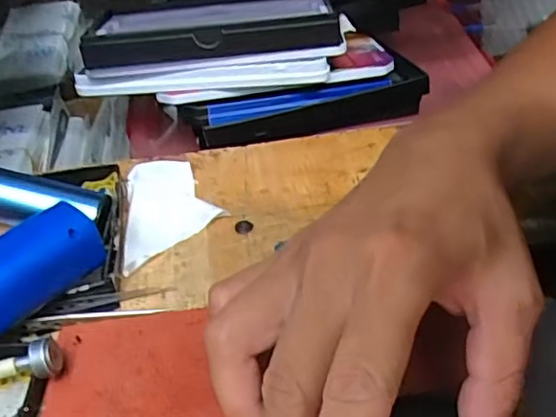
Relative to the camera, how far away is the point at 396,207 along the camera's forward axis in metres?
0.215

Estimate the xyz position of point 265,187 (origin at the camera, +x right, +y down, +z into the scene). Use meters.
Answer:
(-0.008, -0.013, 0.383)

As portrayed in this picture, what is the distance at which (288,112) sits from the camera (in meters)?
0.435

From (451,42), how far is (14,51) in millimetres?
459

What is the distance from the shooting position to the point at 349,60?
0.436 meters

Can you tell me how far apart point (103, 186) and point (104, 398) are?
0.153 metres

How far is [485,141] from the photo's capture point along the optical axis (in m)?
0.251

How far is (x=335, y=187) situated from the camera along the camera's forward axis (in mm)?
374

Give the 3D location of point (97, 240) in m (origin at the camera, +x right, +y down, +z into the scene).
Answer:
(-0.090, 0.016, 0.303)

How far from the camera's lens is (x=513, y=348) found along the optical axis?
21.2 cm

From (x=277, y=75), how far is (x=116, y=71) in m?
0.109

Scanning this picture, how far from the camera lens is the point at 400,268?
0.632ft

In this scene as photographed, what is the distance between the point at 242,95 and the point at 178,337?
7.84 inches

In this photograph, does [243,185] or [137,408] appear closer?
[137,408]

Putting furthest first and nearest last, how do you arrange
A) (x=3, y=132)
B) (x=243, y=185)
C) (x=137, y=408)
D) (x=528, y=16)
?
(x=528, y=16) → (x=3, y=132) → (x=243, y=185) → (x=137, y=408)

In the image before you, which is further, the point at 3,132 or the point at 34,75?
the point at 34,75

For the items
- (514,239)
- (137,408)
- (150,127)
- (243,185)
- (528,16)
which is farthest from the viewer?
(528,16)

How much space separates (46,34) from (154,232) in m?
0.443

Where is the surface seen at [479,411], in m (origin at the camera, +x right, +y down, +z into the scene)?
(0.073, 0.073, 0.209)

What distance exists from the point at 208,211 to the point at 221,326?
0.148 meters

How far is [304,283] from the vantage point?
0.694ft

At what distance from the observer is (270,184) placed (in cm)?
38.4

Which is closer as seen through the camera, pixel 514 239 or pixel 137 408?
pixel 514 239
